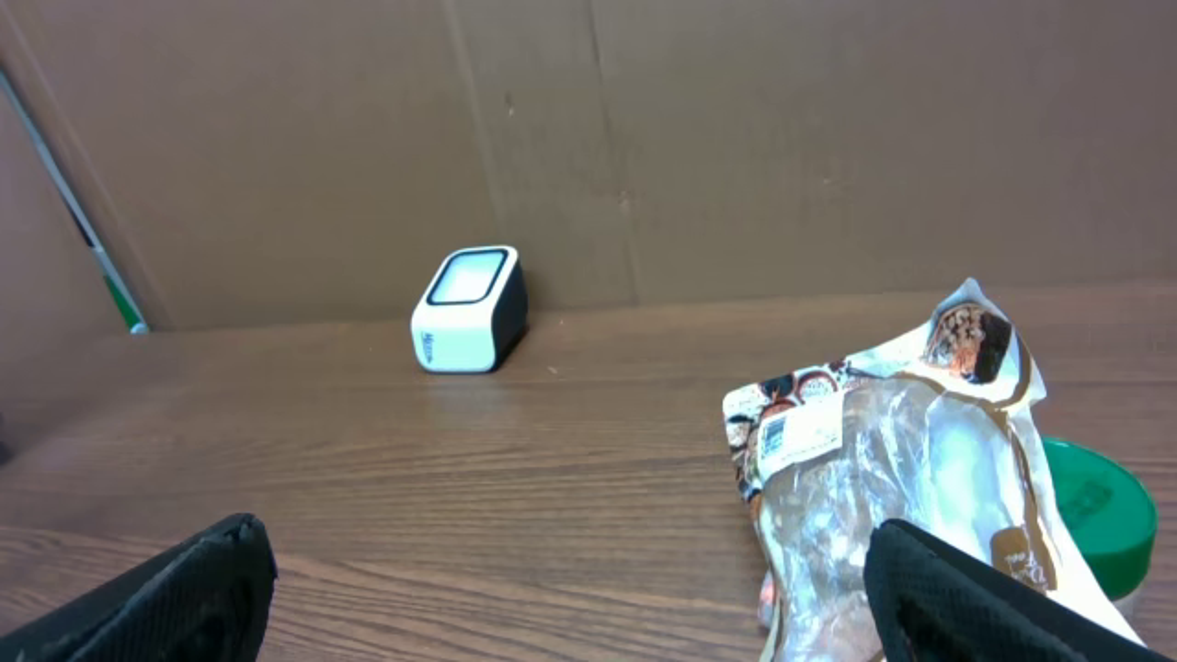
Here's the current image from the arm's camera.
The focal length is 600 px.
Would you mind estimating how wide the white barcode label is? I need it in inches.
1.7 inches.

